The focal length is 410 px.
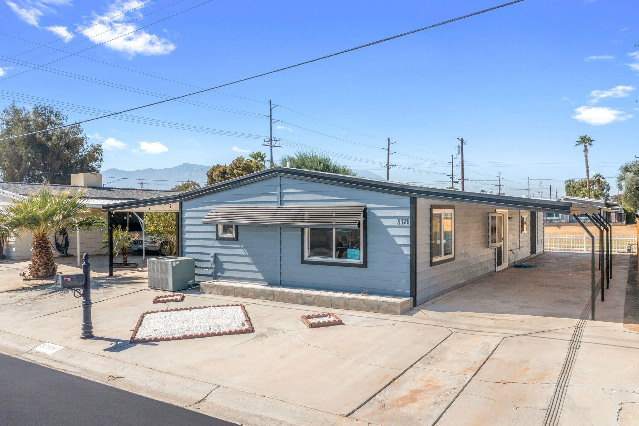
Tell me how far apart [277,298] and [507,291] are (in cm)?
589

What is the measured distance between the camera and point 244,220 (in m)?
10.2

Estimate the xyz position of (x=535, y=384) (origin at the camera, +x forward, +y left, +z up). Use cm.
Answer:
(493, -260, -206)

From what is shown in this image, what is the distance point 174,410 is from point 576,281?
11.9 m

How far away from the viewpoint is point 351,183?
9.18 meters

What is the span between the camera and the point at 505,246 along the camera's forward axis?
49.3 ft

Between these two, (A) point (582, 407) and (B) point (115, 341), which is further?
(B) point (115, 341)

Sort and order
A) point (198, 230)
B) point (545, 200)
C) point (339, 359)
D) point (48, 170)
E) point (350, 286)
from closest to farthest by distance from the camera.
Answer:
point (339, 359) < point (545, 200) < point (350, 286) < point (198, 230) < point (48, 170)

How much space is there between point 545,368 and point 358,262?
4.40 m

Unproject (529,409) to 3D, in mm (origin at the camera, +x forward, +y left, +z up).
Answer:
(4348, -2224, -2082)

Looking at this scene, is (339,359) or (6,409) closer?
(6,409)

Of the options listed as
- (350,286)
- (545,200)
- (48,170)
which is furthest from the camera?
(48,170)

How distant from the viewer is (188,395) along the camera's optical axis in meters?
4.93

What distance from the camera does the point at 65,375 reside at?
5.61 m

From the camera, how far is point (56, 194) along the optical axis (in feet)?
45.8

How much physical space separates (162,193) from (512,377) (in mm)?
29760

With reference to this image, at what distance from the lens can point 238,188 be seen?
10.9 meters

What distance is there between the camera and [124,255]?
16.0m

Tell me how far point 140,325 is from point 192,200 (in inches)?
186

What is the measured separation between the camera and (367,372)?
215 inches

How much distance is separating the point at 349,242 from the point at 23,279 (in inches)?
426

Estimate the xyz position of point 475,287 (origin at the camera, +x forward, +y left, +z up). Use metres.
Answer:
(11.09, -4.22, -2.02)

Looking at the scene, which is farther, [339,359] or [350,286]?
[350,286]
